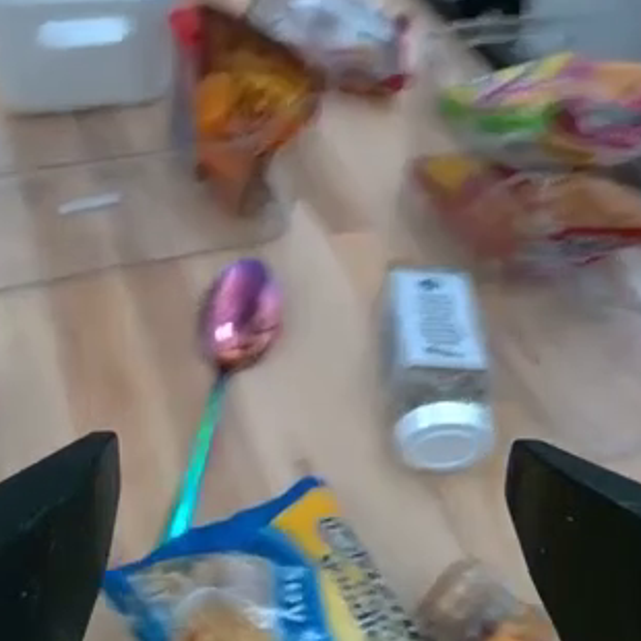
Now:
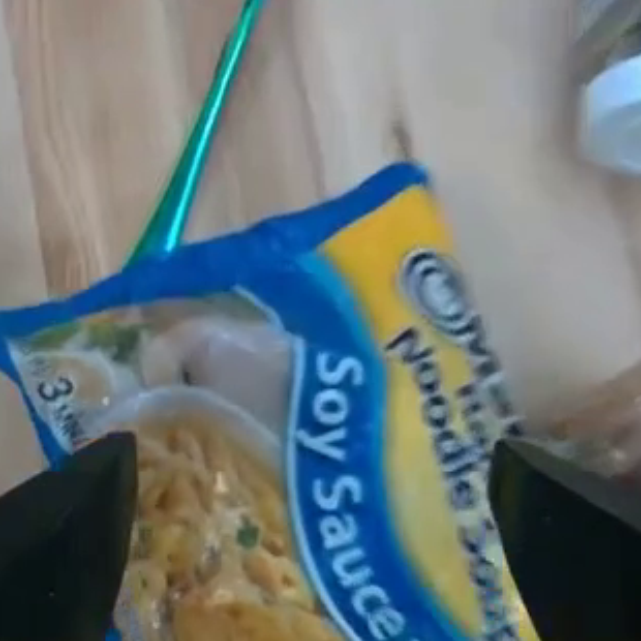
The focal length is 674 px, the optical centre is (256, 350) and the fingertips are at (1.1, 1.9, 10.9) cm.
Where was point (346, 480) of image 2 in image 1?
[307, 633]
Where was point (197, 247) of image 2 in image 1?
[202, 529]
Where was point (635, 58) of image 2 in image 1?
[412, 411]
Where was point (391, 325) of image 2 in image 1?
[316, 554]
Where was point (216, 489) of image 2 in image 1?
out of view
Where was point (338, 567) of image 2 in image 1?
out of view
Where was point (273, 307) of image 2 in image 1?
[253, 550]
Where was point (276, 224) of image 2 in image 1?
[245, 514]
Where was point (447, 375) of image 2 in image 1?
[350, 575]
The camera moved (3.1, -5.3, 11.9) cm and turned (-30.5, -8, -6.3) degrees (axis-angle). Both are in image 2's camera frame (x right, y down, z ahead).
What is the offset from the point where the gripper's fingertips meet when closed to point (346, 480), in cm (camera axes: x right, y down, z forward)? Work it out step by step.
In image 1: (307, 633)
Lens distortion: small
Without the rotation = (307, 633) rotated by (30.5, 8, 6.3) degrees = (388, 269)
Disparity in y = 269 − 480 = -211 px
Pixels from centre = 269 − 350 = -81 px
Depth = (focal length × move down − pixels from centre × move ahead) ÷ disparity = (674 × (-5.3) − (-81) × 11.9) ÷ (-211) = (-3572.2 − (-963.9)) ÷ (-211) = -2608.3 ÷ (-211) = 12.4 cm
Right of the camera = (x − centre x) × depth ÷ focal length = (346 − 256) × 12.4 ÷ 674 = 1.7 cm
Down from the camera = (y − centre y) × depth ÷ focal length = (480 − 350) × 12.4 ÷ 674 = 2.4 cm
Offset = (right, down, depth) − fingertips = (1.7, 2.4, 12.4) − (1.1, 1.9, 10.9) = (0.6, 0.5, 1.5) cm
Between the fingers? maybe
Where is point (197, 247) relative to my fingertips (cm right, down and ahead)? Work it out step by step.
In image 1: (202, 529)
Lens distortion: small
Without the rotation = (202, 529) rotated by (30.5, 8, 6.3) degrees = (299, 160)
Disparity in x = 299 − 197 = 102 px
Pixels from centre = 299 − 256 = 43 px
Depth = (focal length × move right − pixels from centre × move ahead) ÷ disparity = (674 × 3.1 − 43 × 11.9) ÷ 102 = (2089.4 − 511.7) ÷ 102 = 1577.7 ÷ 102 = 15.5 cm
Right of the camera = (x − centre x) × depth ÷ focal length = (197 − 256) × 15.5 ÷ 674 = -1.4 cm
Down from the camera = (y − centre y) × depth ÷ focal length = (247 − 350) × 15.5 ÷ 674 = -2.4 cm
Offset = (right, down, depth) − fingertips = (-1.4, -2.4, 15.5) − (1.1, 1.9, 10.9) = (-2.5, -4.3, 4.6) cm
Between the fingers? no
